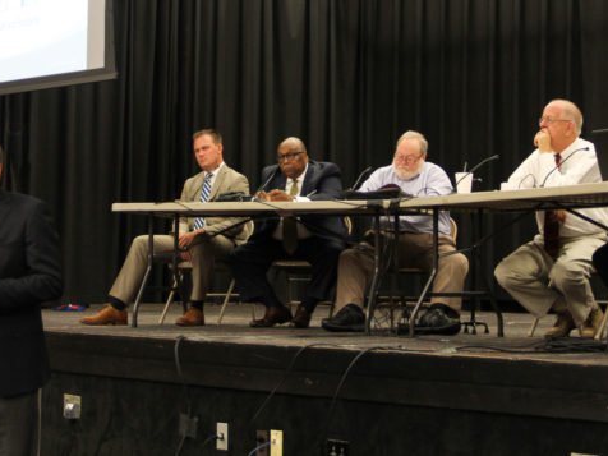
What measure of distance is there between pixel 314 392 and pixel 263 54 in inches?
191

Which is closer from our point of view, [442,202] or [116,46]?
[442,202]

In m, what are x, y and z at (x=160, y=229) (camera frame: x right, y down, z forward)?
(-1.20, 0.01, 7.19)

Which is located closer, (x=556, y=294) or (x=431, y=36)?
(x=556, y=294)

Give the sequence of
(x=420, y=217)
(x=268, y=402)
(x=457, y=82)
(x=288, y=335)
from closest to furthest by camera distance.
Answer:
(x=268, y=402)
(x=288, y=335)
(x=420, y=217)
(x=457, y=82)

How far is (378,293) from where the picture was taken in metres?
3.71

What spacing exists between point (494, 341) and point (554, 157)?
0.85 meters

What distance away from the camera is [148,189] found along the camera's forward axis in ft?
23.5

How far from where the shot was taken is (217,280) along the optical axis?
702 centimetres

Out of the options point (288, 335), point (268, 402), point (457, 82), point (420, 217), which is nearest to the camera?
point (268, 402)

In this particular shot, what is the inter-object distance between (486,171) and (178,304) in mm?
2635

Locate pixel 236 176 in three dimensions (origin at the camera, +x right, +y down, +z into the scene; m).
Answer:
(-0.36, -0.28, 4.63)

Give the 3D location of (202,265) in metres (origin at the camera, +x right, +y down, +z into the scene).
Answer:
(-0.50, 0.18, 4.25)

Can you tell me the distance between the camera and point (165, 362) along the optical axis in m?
3.09

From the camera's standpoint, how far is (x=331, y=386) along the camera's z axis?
2667mm

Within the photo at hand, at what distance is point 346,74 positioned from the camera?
7080 mm

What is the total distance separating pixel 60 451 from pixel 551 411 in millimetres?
2012

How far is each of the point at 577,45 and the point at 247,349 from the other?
4325 millimetres

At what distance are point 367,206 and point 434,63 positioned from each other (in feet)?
11.9

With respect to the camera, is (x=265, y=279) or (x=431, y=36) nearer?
(x=265, y=279)

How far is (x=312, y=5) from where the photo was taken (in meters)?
7.03

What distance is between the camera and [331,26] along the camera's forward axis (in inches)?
276

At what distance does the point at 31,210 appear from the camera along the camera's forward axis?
231cm
